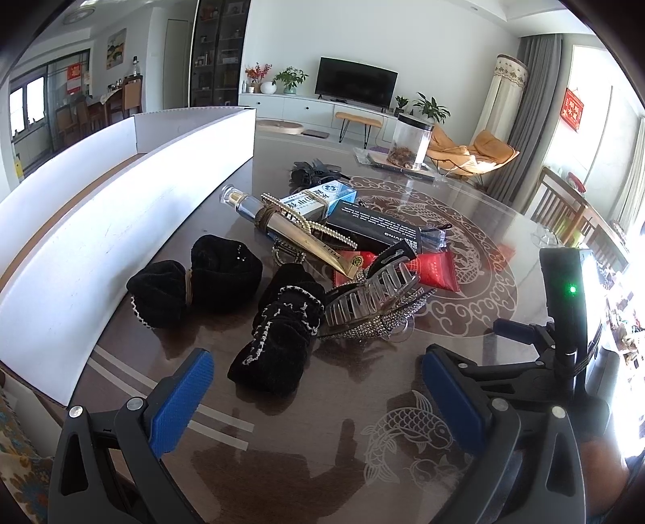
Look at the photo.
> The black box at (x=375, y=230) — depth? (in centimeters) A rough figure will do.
25 centimeters
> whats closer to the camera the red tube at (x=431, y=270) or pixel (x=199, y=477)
pixel (x=199, y=477)
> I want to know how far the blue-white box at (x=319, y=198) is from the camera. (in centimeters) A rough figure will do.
29 centimeters
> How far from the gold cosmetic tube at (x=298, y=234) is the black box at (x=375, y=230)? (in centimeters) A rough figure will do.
9 centimeters
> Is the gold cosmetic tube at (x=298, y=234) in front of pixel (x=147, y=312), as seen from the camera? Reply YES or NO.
NO
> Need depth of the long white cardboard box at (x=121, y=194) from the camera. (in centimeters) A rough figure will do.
15 centimeters
